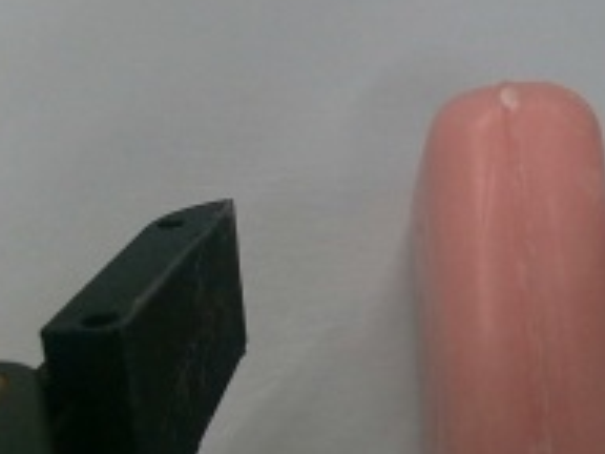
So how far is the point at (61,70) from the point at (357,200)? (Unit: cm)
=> 7.8 cm
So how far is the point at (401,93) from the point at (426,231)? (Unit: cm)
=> 6.1 cm
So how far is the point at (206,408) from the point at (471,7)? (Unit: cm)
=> 12.7 cm
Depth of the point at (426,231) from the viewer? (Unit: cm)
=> 11.9 cm
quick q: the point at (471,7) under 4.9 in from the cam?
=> no
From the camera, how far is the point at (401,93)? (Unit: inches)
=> 6.7 in
